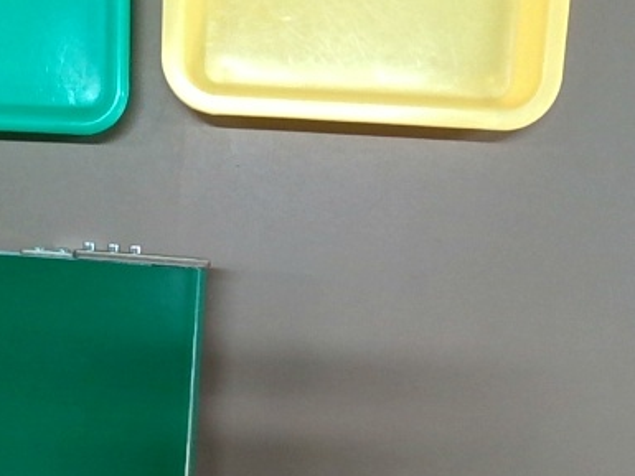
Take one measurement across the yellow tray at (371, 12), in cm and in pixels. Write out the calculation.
True size ≈ 26.6 cm
Edges: (162, 18), (568, 18)
Size in pixels = 568 - 162 = 406 px
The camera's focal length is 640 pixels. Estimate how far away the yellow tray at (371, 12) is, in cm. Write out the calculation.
Depth = focal length · true size / size in pixels = 640 · 26.6 / 406 = 41.9 cm
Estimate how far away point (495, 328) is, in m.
0.47
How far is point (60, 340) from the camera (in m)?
0.40
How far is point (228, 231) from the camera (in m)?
0.46
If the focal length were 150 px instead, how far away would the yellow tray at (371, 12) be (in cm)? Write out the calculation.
Depth = focal length · true size / size in pixels = 150 · 26.6 / 406 = 9.8 cm
